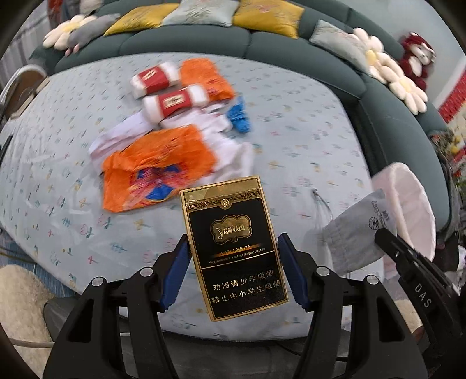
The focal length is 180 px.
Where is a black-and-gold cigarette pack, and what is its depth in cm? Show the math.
Position in the image: (236, 248)
Edge pixels: (192, 258), (274, 237)
Span in pixels = √((274 - 192)² + (258 - 237)²) = 85 px
Physical span ≈ 5.4 cm
Depth = focal length · physical span / span in pixels = 180 · 5.4 / 85 = 11.4 cm
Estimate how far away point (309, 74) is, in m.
0.714
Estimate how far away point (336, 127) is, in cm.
32.3
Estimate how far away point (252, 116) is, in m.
0.291
